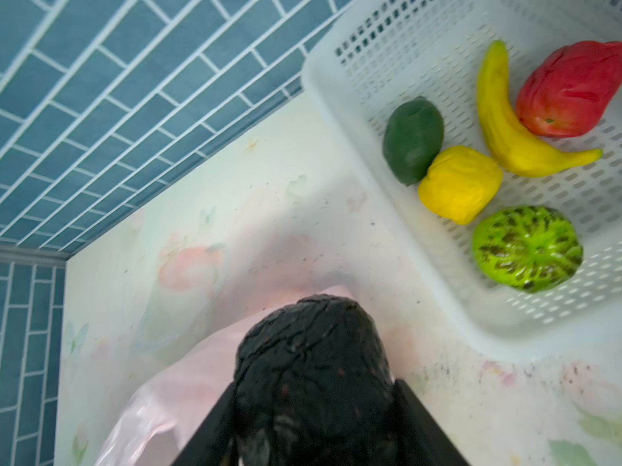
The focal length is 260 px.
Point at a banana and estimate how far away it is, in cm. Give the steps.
Position in the image: (507, 137)
Opposite edges: (477, 77), (562, 170)
Size in the image = √((562 − 477)² + (170 − 77)²) = 126 px
Actual size ≈ 12.4 cm
Depth = focal length × actual size ÷ size in the image = 260 × 12.4 ÷ 126 = 25.6 cm
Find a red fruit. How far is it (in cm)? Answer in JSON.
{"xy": [572, 89], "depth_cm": 21.8}
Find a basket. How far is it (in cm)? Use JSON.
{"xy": [322, 105], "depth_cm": 28.3}
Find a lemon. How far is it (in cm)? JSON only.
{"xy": [459, 183], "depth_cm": 24.0}
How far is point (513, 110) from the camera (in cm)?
26.4
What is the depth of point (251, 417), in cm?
7.3
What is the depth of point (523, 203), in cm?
26.9
